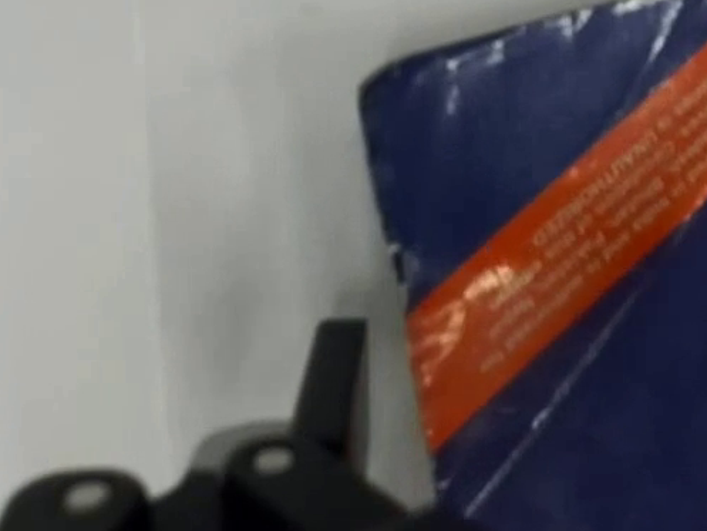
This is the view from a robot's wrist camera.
In terms of distance from the camera, does the white sheet at (256, 107) exceed point (30, 265)? Reply YES or NO. NO
is point (322, 71) behind point (647, 436) depth-wise
Reply YES or NO. NO
How far back from the lens is point (94, 248)? Close to 0.219 m.
Looking at this photo, what's the depth of point (541, 252)? Roughly 0.172 m from the viewpoint.
How far is point (408, 379) from where the picture was taken? I'd say 0.181 m.
